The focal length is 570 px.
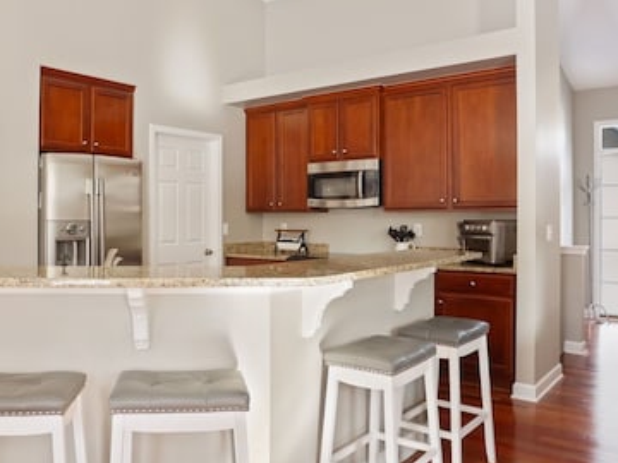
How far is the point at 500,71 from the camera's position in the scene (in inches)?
170

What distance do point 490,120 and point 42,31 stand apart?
335cm

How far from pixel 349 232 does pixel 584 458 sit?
9.44 feet

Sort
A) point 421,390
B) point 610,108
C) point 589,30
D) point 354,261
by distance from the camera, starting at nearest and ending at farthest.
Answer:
point 354,261
point 421,390
point 589,30
point 610,108

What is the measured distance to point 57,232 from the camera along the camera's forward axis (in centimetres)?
399

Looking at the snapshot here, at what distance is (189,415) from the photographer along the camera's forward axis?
176 centimetres

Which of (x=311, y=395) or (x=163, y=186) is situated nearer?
(x=311, y=395)

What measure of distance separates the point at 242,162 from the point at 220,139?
0.36m

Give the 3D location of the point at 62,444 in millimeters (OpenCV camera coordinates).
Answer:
(-739, 640, 1665)

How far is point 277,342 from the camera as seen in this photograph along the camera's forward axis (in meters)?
2.11

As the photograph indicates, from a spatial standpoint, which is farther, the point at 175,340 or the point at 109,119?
the point at 109,119

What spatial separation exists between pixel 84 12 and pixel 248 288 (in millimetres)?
3310

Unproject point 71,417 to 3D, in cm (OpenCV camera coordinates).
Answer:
(-78, 61, 182)

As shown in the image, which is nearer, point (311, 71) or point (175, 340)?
point (175, 340)

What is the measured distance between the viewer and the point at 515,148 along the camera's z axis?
4.29 metres

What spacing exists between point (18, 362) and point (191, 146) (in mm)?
3482

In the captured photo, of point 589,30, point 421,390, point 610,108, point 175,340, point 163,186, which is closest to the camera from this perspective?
point 175,340

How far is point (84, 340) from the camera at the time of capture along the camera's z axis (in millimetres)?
2002

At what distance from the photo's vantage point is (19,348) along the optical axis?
1.96m

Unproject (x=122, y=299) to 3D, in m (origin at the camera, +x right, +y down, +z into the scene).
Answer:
(-0.67, 0.24, 2.02)

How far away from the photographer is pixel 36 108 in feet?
12.9

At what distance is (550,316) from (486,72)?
1.84 m

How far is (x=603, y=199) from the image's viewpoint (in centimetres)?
732
